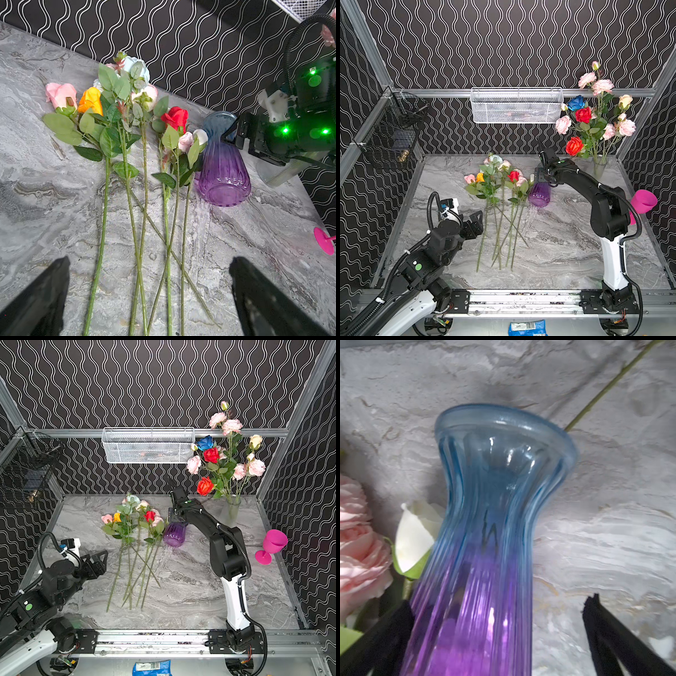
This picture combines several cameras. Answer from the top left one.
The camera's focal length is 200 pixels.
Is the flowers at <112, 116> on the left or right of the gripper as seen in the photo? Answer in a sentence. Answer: Compared with the jaws, the flowers at <112, 116> is off to the left.
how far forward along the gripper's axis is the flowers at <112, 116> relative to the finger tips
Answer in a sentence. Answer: Along the gripper's pointing direction, the flowers at <112, 116> lies ahead of the fingertips by 341mm.
